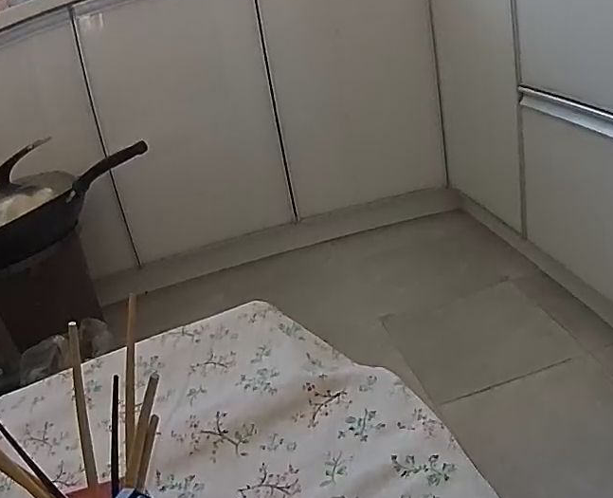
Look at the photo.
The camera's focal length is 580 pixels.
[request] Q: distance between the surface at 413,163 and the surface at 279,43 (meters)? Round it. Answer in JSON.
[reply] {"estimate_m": 0.46}
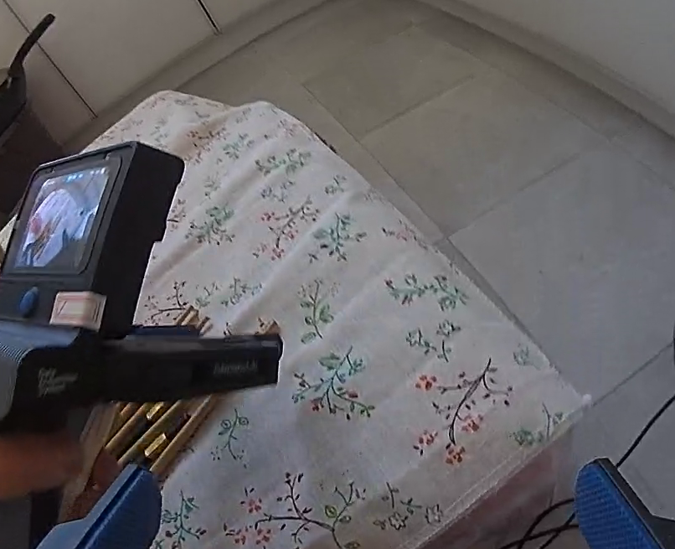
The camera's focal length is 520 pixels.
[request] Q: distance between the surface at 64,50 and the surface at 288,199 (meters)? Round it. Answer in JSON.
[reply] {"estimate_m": 1.11}
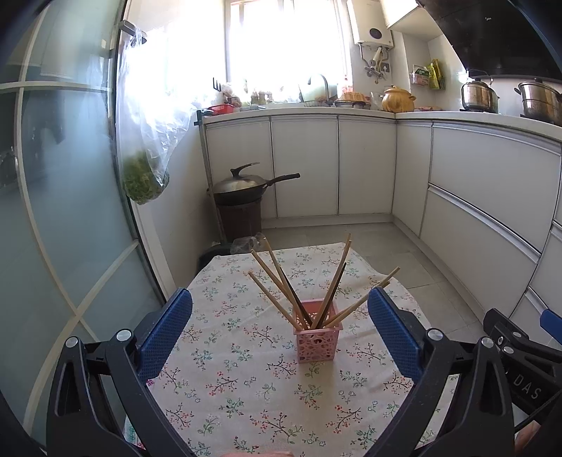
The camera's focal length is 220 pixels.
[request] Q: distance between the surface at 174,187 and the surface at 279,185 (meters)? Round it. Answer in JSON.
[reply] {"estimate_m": 0.67}
